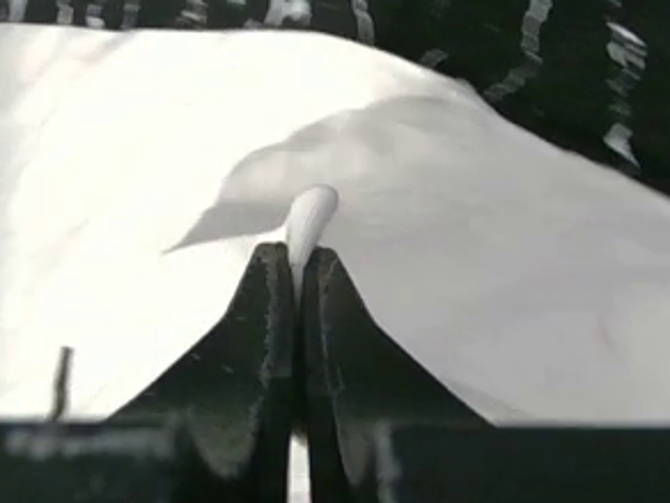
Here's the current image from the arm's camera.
The actual distance between point [102, 343] and point [503, 403] is close to 20.7 cm.
Straight-line distance, point [648, 279] to point [384, 262]: 8.5 cm.
The actual distance between point [65, 297] and point [150, 352] is close to 6.4 cm.
